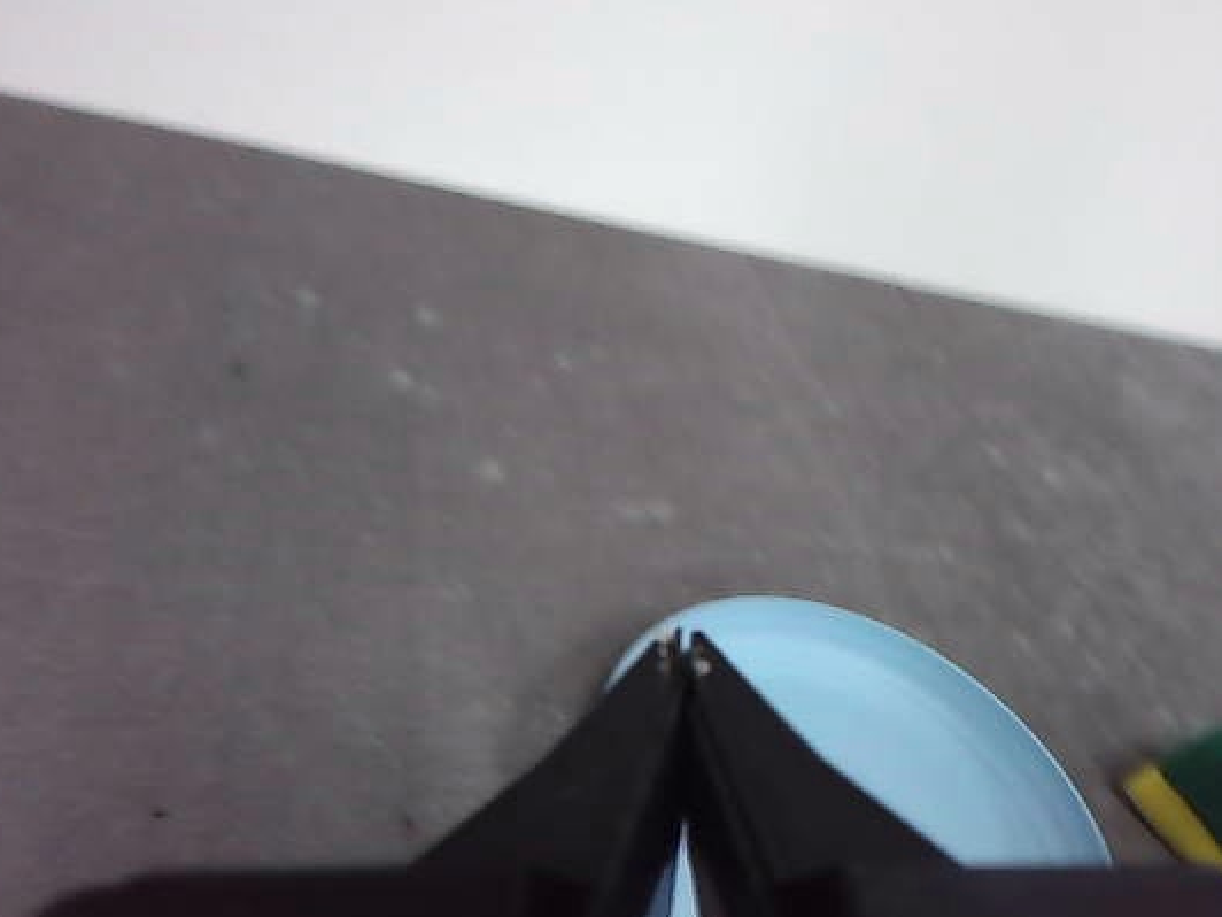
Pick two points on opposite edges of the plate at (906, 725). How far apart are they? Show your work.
Real size ≈ 18.1 cm
Edges: (672, 616), (1098, 832)
Size in pixels = √((1098 - 672)² + (832 - 616)²) = 478 px
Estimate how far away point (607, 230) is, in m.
0.789
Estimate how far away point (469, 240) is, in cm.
70.0
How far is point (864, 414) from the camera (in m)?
0.681
